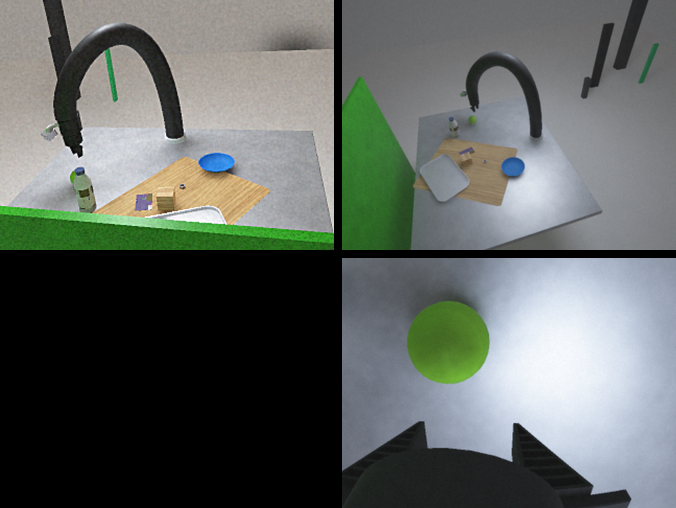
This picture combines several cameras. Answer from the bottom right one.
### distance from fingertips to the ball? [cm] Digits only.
5.8

